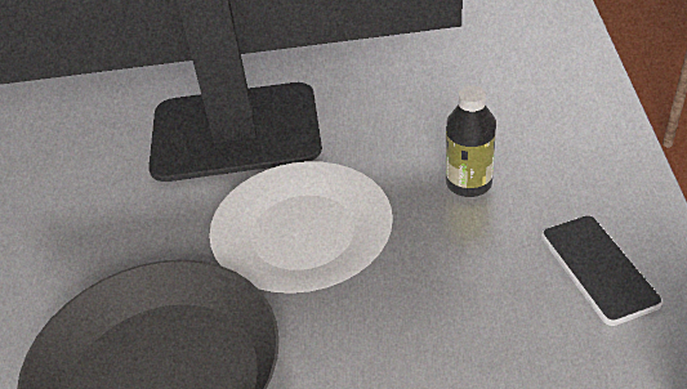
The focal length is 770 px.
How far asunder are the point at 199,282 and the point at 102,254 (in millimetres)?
149

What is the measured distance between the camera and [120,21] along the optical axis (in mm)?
907

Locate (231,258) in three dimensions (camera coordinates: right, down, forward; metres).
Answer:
(-0.122, 0.070, 0.851)

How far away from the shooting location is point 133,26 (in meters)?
0.913

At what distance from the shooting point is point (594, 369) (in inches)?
28.52

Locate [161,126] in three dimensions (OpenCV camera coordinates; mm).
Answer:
(-242, -91, 1043)

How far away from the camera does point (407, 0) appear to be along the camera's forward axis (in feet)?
3.045

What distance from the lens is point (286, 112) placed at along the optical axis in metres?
1.044

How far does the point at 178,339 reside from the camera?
0.791 meters

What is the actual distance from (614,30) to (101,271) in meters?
2.215

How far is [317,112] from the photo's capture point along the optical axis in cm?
105.5

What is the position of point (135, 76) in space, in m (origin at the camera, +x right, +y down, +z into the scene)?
(-0.306, -0.174, 1.155)

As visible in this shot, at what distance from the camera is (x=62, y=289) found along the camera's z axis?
33.88 inches

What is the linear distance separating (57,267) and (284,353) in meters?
0.296

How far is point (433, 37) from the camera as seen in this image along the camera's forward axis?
1168mm
